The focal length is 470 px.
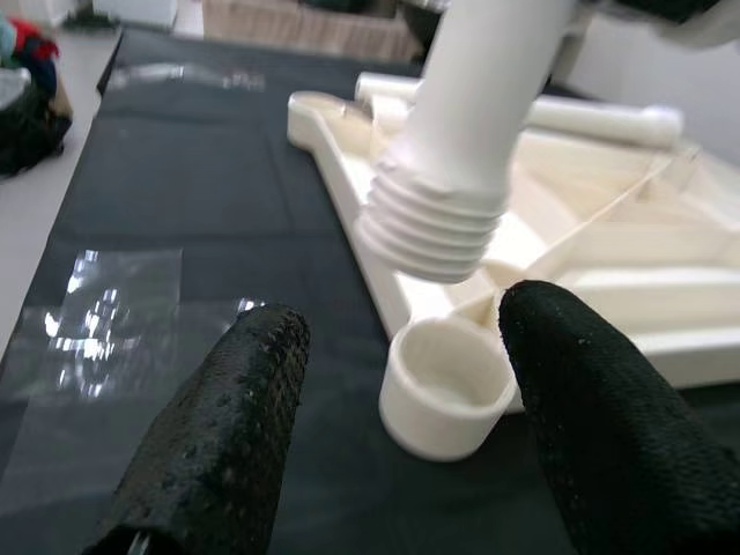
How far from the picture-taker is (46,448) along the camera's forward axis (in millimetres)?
173

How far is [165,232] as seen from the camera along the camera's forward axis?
0.29 meters

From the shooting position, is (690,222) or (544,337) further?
(690,222)

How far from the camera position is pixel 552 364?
7.9 centimetres

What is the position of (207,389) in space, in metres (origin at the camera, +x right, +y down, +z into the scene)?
(-0.023, 0.015, 0.065)

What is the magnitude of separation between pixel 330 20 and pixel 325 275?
1.04m

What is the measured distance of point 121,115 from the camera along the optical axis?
1.374ft

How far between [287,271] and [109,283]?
0.312 feet

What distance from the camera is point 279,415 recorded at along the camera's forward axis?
0.07 metres

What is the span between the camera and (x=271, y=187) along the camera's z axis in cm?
36.2

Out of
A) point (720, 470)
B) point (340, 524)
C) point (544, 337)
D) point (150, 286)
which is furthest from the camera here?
point (150, 286)

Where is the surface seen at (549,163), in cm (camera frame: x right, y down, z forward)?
(16.3, -10.8, 44.3)

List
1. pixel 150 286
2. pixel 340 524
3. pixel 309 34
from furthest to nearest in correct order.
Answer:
pixel 309 34
pixel 150 286
pixel 340 524

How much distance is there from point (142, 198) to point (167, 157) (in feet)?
0.22

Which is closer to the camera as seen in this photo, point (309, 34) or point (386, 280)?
point (386, 280)

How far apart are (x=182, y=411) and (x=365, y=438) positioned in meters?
0.15

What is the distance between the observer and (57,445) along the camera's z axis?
0.573 feet

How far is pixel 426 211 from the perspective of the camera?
0.14 m

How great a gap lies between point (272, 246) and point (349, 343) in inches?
3.77

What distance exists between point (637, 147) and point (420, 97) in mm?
442

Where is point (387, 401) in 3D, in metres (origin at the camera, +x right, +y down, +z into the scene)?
(0.005, 0.052, 0.195)

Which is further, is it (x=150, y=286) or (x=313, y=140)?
(x=313, y=140)

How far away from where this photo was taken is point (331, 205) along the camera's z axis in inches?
14.13
